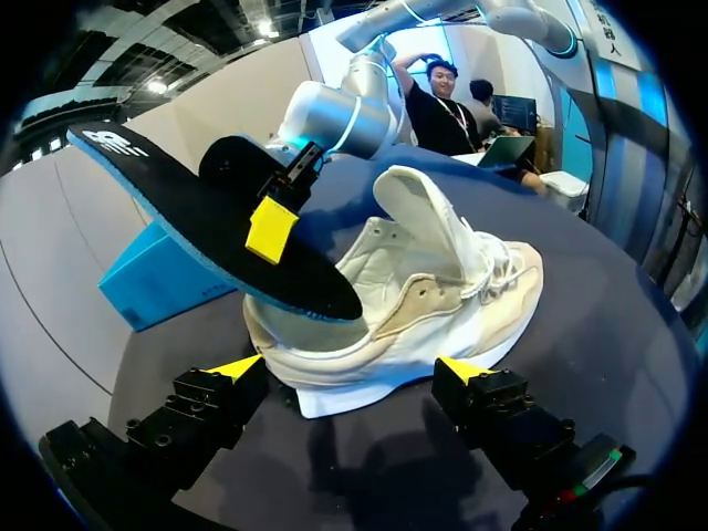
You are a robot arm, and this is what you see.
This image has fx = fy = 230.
- Compute the depth of the spot at pixel x=185, y=302 in camera coordinates. Measure in centimeters.
= 34.1
- Please report the distance between the lens and the spot at pixel x=489, y=114. Measure in centimeters.
= 134.7
- Distance from camera: which is greater, the spot at pixel x=263, y=402 or the shoe at x=443, y=299?
= spot at pixel x=263, y=402
- Determine the distance from the shoe at x=443, y=299 to the spot at pixel x=202, y=190. Measure in centimeters.
= 16.0
